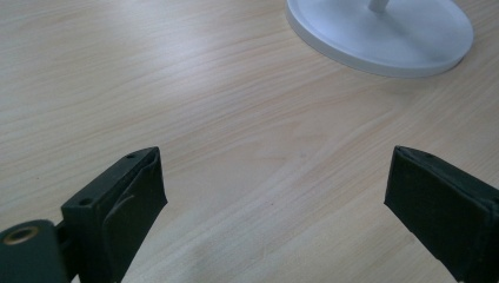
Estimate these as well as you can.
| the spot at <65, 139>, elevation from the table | 0 millimetres |
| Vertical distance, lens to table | 163 millimetres |
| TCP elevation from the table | 64 millimetres |
